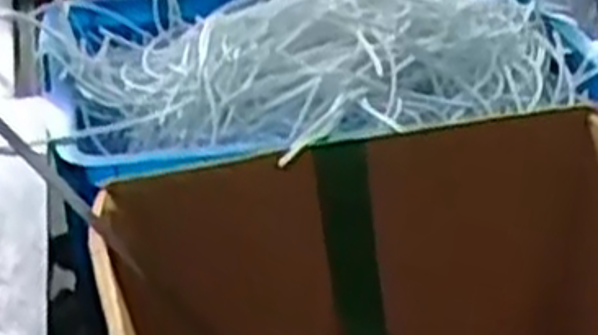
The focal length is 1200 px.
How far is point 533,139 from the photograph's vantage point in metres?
1.136

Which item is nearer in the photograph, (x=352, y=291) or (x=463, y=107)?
(x=352, y=291)

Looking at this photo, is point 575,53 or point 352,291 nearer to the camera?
point 352,291

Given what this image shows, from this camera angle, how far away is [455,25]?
1.646 m

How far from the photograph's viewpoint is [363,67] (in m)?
1.383

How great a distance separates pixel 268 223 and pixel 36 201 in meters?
0.228

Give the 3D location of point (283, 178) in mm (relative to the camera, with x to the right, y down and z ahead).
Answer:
(-15, 11, 1146)

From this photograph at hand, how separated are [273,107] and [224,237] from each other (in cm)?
23.8

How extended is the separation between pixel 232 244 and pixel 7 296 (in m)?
0.232

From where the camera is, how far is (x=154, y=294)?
3.871 ft

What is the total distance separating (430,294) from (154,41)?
2.055ft

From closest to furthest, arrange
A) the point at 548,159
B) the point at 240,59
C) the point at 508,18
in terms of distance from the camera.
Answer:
the point at 548,159, the point at 240,59, the point at 508,18

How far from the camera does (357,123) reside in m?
1.338

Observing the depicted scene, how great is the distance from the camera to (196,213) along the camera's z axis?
1151 mm

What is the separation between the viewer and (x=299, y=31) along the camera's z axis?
4.902ft

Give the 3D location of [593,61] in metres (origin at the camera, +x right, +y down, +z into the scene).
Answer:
(0.356, -0.128, 1.478)

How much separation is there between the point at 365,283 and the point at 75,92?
0.433 metres

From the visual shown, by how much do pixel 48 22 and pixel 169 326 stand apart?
505mm

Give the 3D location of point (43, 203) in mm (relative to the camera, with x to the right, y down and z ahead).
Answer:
(-248, 35, 1156)

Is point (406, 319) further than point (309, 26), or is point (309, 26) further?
point (309, 26)

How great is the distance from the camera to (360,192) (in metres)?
1.198

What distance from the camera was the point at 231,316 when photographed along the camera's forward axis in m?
1.210

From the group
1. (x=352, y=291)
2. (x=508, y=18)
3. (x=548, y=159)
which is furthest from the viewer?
(x=508, y=18)
